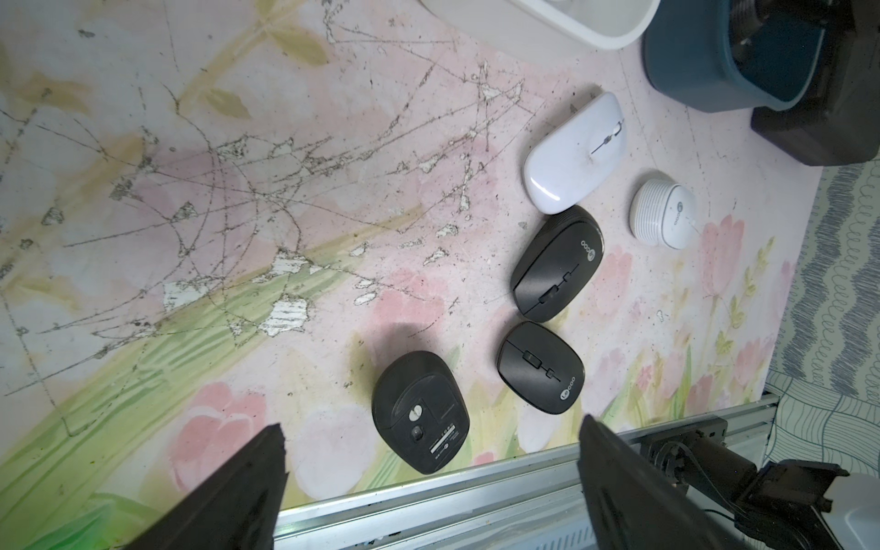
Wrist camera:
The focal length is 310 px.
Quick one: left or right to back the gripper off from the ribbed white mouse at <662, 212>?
Left
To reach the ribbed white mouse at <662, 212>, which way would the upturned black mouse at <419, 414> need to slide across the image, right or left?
Right
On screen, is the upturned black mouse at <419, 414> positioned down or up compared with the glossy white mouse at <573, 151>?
Down
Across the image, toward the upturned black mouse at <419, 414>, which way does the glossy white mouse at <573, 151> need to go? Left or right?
Left
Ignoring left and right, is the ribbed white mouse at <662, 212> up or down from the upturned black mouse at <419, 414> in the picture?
Up
